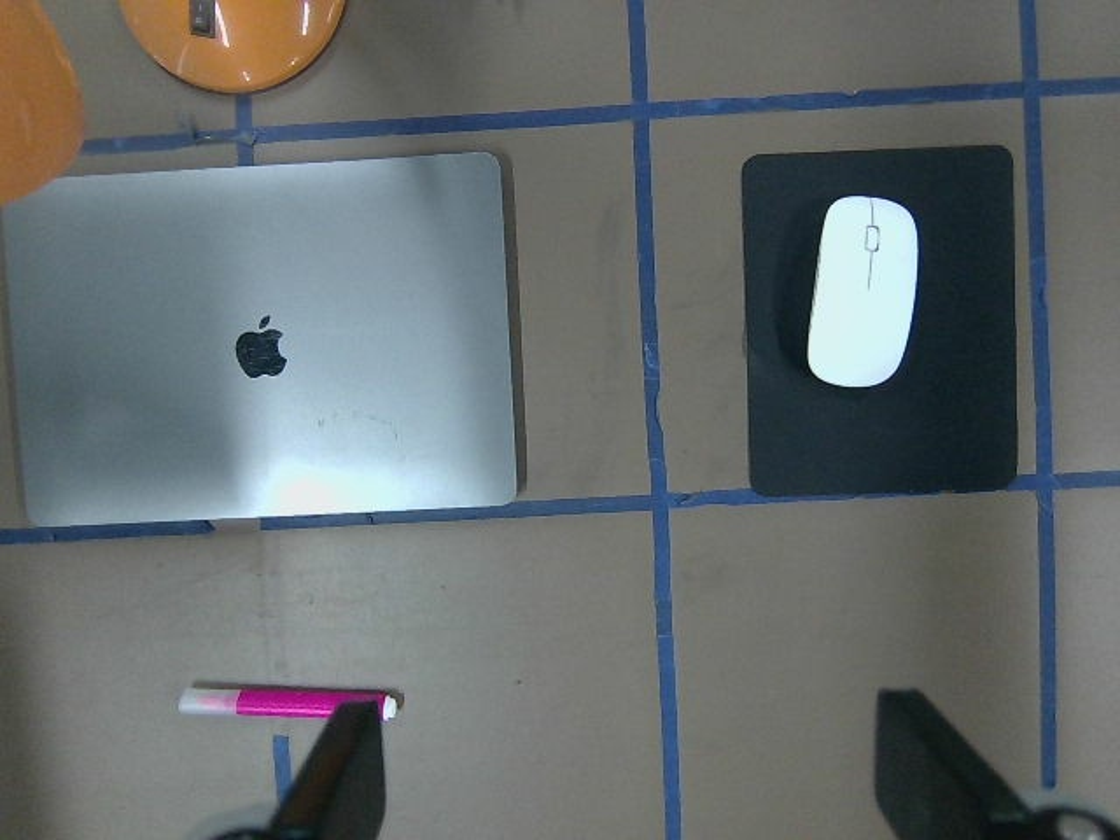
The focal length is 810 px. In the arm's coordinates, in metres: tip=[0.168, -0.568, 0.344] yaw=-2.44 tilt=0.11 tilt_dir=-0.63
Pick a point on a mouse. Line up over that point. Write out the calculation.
Mouse: pixel (865, 289)
Going straight down, the gripper lands at: (600, 521)
Gap right in the picture ≈ 0.155 m
Gap up in the picture ≈ 0.136 m
Picture right, in the arm's axes = (cos(yaw), sin(yaw)) = (cos(-2.44), sin(-2.44)) = (-0.764, -0.645)
Picture up, in the arm's axes = (-sin(yaw), cos(yaw)) = (0.645, -0.764)
Move = gap right · picture right + gap up · picture up = 0.155 · (-0.764, -0.645) + 0.136 · (0.645, -0.764) = (-0.031, -0.204) m
Target = tip + move = (0.168, -0.568) + (-0.031, -0.204) = (0.137, -0.772) m
Distance to move = √((-0.031)² + (-0.204)²) = 0.206 m
Lined up before the move (within 0.02 m)? 0.206 ≥ 0.02, so no
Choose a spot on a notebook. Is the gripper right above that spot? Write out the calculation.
Notebook: pixel (251, 340)
Going straight down, the gripper lands at: (600, 521)
Gap right in the picture ≈ -0.211 m
Gap up in the picture ≈ 0.114 m
Picture right, in the arm's axes = (cos(yaw), sin(yaw)) = (cos(-2.44), sin(-2.44)) = (-0.764, -0.645)
Picture up, in the arm's axes = (-sin(yaw), cos(yaw)) = (0.645, -0.764)
Move = gap right · picture right + gap up · picture up = -0.211 · (-0.764, -0.645) + 0.114 · (0.645, -0.764) = (0.235, 0.049) m
Target = tip + move = (0.168, -0.568) + (0.235, 0.049) = (0.403, -0.519) m
Distance to move = √(0.235² + 0.049²) = 0.240 m
Lined up (within 0.02 m)? 0.240 ≥ 0.02, so no
